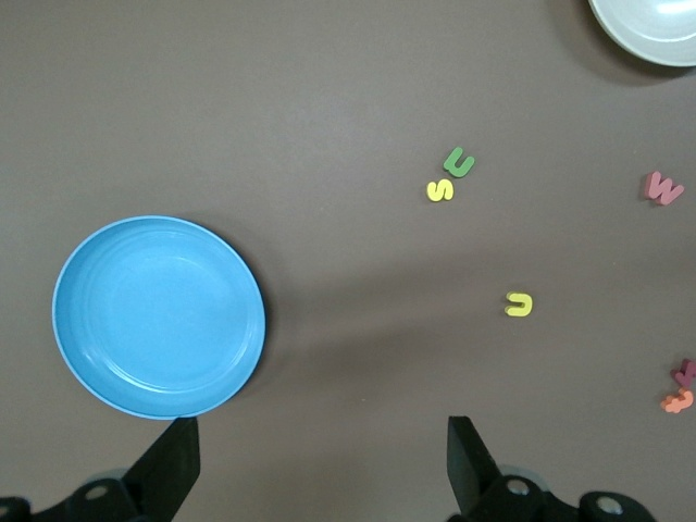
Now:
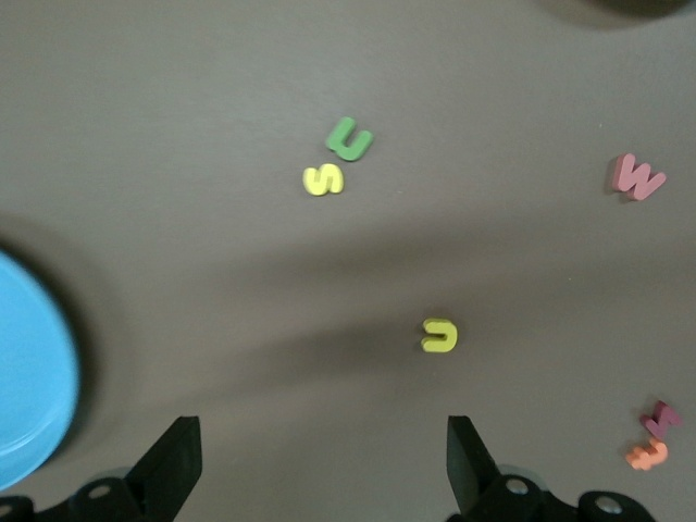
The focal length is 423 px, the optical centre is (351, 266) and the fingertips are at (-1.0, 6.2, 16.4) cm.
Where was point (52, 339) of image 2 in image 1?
[250, 300]
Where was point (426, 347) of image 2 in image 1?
[509, 312]
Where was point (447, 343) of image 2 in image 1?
[524, 309]
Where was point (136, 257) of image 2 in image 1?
[305, 245]
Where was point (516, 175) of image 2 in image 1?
[574, 187]
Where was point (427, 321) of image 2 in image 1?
[510, 293]
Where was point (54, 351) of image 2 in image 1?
[251, 308]
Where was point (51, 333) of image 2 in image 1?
[249, 296]
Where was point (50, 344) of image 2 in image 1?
[245, 305]
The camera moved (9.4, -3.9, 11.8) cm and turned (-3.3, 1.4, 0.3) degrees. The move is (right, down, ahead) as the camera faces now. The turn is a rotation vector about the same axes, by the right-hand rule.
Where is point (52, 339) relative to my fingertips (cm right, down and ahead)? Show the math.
In image 1: (250, 300)
Lens distortion: small
Without the rotation = (250, 300) rotated by (3.3, -1.4, -0.3) degrees = (239, 276)
Parallax in x = 239 − 52 = 187 px
Pixels from centre = 239 − 351 = -112 px
Depth = (focal length × move right − pixels from centre × move ahead) / parallax = (423 × 9.4 − (-112) × 11.8) / 187 = (3976.2 − (-1321.6)) / 187 = 5297.8 / 187 = 28.3 cm
Right of the camera ≈ -20.2 cm
Down from the camera ≈ 5.0 cm
From the fingertips = (right, down, depth) − fingertips = (-20.2, 5.0, 28.3) − (-1.0, 6.2, 16.4) = (-19.2, -1.2, 11.9) cm
Between the fingers? no
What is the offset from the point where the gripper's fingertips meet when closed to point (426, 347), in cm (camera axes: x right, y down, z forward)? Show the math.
In image 1: (509, 312)
Lens distortion: small
Without the rotation = (509, 312) rotated by (3.3, -1.4, -0.3) degrees = (497, 286)
Parallax in x = 497 − 426 = 71 px
Pixels from centre = 497 − 351 = 146 px
Depth = (focal length × move right − pixels from centre × move ahead) / parallax = (423 × 9.4 − 146 × 11.8) / 71 = (3976.2 − 1722.8) / 71 = 2253.4 / 71 = 31.7 cm
Right of the camera = (x − centre x) × depth / focal length = (426 − 351) × 31.7 / 423 = 5.6 cm
Down from the camera = (y − centre y) × depth / focal length = (347 − 266) × 31.7 / 423 = 6.1 cm
From the fingertips = (right, down, depth) − fingertips = (5.6, 6.1, 31.7) − (-1.0, 6.2, 16.4) = (6.6, -0.1, 15.3) cm
Between the fingers? no
